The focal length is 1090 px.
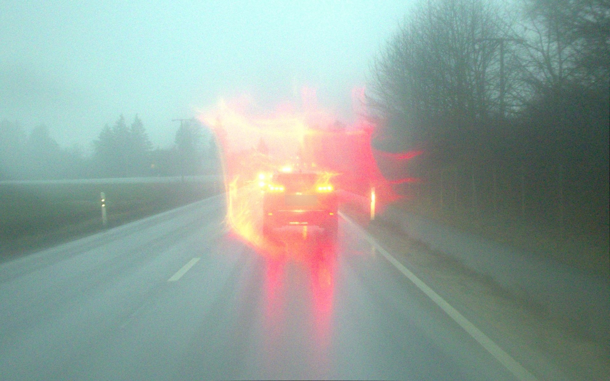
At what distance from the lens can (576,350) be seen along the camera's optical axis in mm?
10112

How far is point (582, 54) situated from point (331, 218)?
7.37 m

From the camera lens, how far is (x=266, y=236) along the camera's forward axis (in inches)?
962

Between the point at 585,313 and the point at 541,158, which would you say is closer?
the point at 585,313

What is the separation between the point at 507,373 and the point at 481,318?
3.18 m

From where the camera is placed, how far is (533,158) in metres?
36.2

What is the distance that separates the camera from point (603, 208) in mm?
30633

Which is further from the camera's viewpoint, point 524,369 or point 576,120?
point 576,120

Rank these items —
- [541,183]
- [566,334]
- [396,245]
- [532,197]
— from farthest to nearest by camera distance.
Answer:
[532,197], [541,183], [396,245], [566,334]

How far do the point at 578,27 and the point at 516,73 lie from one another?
8.38 m

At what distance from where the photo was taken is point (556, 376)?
28.3 ft

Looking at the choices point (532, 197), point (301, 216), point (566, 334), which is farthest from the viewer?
point (532, 197)

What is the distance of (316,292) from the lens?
80.2ft

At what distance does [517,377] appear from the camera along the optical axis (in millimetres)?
8415

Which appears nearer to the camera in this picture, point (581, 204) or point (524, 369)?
point (524, 369)

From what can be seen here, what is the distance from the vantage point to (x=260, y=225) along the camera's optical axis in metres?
24.4

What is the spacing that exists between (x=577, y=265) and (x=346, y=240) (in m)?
5.81

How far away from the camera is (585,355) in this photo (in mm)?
10118

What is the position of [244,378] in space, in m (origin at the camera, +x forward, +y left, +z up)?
(7.95, 0.42, -1.39)

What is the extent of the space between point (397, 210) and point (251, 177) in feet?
37.0

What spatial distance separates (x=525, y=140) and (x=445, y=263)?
1831cm

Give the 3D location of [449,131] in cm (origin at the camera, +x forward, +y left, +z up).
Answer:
(5573, -749, 278)

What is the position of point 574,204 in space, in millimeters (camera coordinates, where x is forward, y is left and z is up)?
(30555, -7627, -507)
